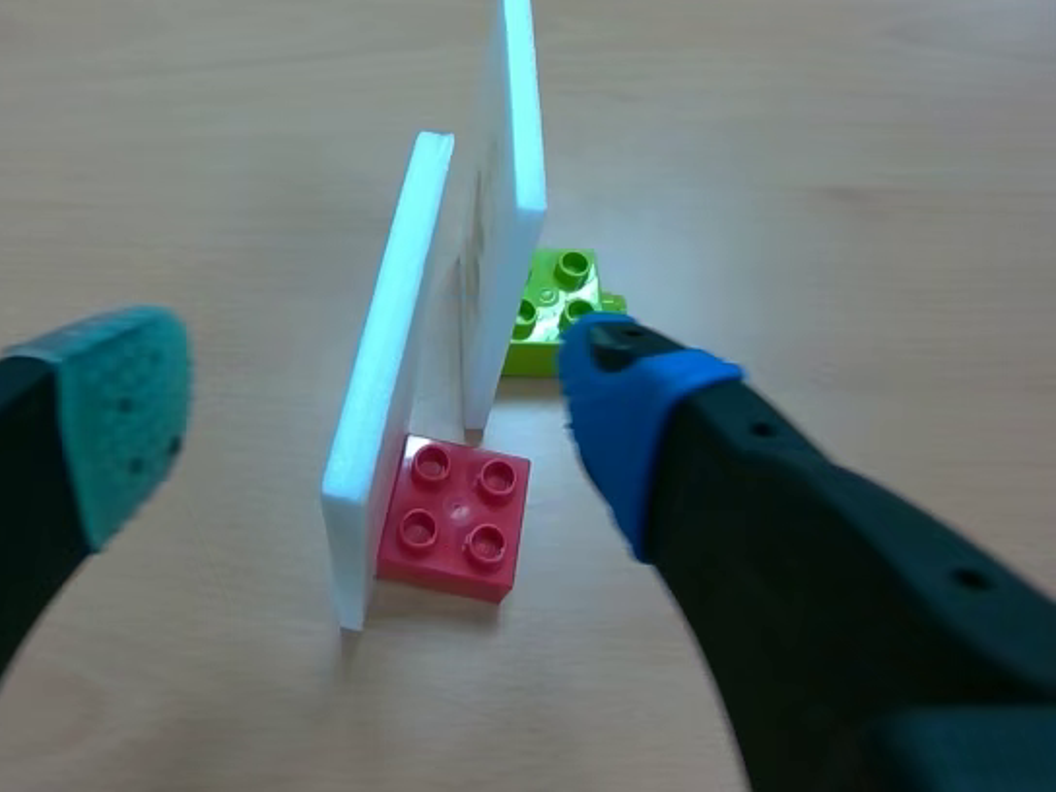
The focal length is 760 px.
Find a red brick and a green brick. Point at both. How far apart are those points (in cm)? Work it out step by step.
Red brick: at (455, 515), depth ≈ 18.4 cm
Green brick: at (552, 313), depth ≈ 21.6 cm
Difference across the image ≈ 5.7 cm
Depth difference = 21.6 - 18.4 = 3.2 cm
Straight-line distance = sqrt(difference across the image^2 + depth difference^2) = sqrt(5.7^2 + 3.2^2) = 6.5 cm
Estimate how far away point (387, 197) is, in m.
0.262
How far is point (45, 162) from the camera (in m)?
0.263
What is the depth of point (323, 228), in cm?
25.4
